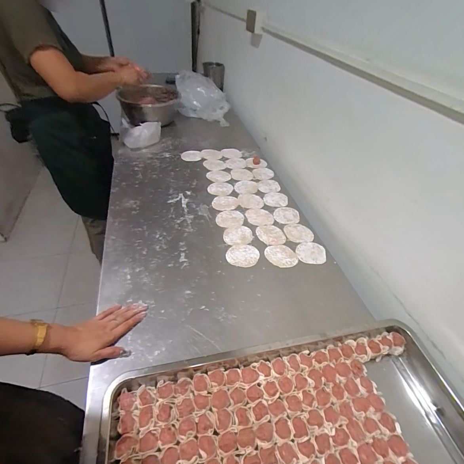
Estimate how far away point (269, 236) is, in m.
0.78
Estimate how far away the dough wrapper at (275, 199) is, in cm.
90.8
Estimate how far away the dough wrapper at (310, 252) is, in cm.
74.3
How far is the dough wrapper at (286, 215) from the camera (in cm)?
85.1
